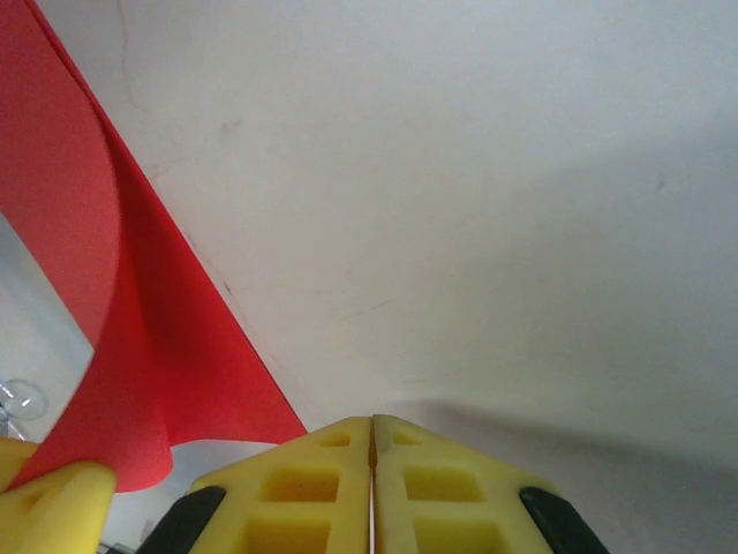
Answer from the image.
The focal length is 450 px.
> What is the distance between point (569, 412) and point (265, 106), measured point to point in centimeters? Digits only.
8.0
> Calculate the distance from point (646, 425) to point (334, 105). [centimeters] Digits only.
7.6
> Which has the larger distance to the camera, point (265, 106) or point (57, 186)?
point (57, 186)
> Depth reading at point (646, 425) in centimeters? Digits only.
7.6
